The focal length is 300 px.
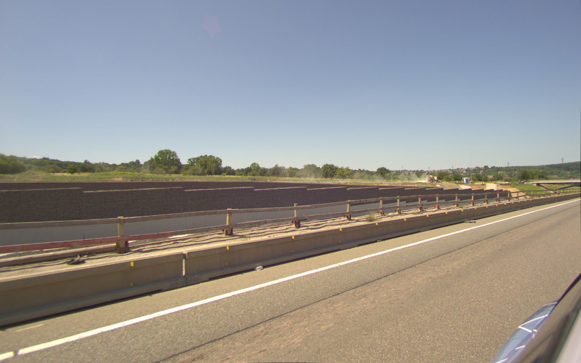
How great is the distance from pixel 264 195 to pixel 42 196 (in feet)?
80.7

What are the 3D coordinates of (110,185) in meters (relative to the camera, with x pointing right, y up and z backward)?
(-41.44, -1.66, -70.76)

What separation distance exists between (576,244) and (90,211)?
1368 inches

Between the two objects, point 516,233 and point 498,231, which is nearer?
point 516,233

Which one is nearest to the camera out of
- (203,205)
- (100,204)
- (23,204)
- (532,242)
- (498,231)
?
(532,242)

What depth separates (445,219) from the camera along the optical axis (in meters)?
10.9

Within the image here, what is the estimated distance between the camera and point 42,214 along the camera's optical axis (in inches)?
1081

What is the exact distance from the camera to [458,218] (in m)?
11.6

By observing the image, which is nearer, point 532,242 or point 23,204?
point 532,242

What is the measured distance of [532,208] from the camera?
686 inches

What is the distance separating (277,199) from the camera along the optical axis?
4427cm

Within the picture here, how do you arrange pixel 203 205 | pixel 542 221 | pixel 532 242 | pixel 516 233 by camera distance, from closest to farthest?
pixel 532 242 < pixel 516 233 < pixel 542 221 < pixel 203 205

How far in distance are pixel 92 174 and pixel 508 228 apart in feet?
300

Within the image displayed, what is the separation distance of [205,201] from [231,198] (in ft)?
12.1

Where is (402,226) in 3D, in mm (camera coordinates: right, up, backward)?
(3430, -1387, -8938)

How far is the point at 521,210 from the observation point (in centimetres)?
1588

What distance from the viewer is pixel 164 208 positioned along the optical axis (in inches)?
1349

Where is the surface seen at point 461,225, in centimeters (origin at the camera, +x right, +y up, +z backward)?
(609, -159, -1044)

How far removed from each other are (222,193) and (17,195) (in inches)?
777

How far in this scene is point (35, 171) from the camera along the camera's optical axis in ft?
235

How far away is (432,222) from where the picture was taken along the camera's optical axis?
10206mm

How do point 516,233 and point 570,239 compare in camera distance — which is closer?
point 570,239

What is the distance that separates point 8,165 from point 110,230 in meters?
75.4
